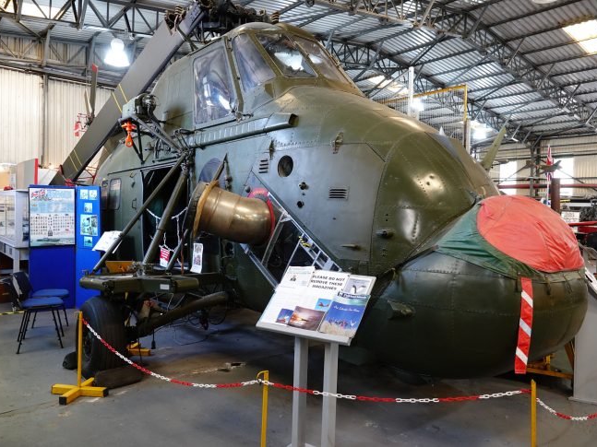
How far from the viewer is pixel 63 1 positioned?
16.4m

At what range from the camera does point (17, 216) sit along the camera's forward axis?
29.6 feet

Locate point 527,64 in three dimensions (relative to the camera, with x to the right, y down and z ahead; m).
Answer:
(10.96, -7.60, 22.45)

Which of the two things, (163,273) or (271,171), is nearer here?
(271,171)

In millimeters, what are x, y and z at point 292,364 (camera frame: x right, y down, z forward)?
(-84, 1841, 6093)

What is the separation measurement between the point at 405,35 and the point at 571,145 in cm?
2189

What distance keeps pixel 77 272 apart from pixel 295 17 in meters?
12.9

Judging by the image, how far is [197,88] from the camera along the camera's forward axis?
20.6 feet

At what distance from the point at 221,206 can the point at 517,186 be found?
21.4m

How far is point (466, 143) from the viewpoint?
11.3m

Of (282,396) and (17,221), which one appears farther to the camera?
(17,221)

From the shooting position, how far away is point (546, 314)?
11.3 ft

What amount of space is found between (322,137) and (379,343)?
1935mm

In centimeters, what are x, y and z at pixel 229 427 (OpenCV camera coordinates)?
(-64, 189, 434)

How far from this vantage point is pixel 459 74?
2382cm

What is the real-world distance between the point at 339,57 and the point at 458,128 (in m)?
7.84

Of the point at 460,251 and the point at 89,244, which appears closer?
the point at 460,251

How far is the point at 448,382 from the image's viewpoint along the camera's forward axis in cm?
558

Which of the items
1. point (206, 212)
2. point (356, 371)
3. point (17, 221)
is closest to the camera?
point (206, 212)

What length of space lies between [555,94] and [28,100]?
2614 cm

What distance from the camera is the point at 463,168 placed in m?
4.16

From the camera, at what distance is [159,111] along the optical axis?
711 centimetres

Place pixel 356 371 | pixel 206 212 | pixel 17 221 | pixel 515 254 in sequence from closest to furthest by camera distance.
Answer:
pixel 515 254 < pixel 206 212 < pixel 356 371 < pixel 17 221
